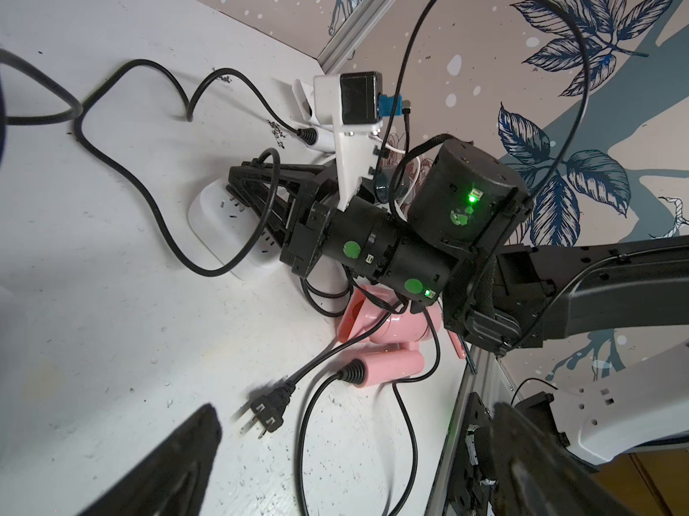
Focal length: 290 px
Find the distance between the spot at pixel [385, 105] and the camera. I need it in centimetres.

20.4 cm

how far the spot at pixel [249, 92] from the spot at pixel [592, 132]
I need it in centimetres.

57.2 cm

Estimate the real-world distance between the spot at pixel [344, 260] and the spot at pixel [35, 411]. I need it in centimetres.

20.2 cm

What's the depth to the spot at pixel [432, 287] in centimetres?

23.8 cm

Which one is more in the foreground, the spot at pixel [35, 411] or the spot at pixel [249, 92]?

the spot at pixel [35, 411]

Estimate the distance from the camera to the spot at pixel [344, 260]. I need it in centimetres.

24.9 cm

